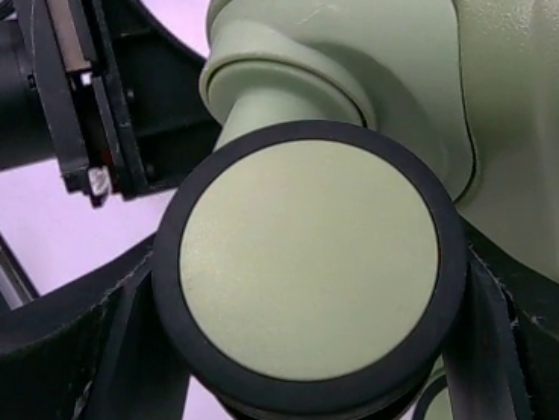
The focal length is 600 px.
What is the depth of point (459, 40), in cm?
12.0
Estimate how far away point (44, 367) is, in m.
0.065
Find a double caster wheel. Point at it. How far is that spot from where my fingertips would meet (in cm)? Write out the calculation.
Where the fingertips would meet: pixel (319, 223), depth ≈ 14.9 cm
Double caster wheel: pixel (309, 253), depth ≈ 9.8 cm
Ahead = object depth - fingertip depth = 9.8 - 14.9 = -5.1 cm
Right of the fingertips ≈ 0.0 cm
Down from the fingertips ≈ -0.2 cm
Straight-line distance = √(ahead² + right² + down²) = √((-5.1)² + 0.0² + (-0.2)²) = 5.1 cm
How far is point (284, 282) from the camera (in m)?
0.095
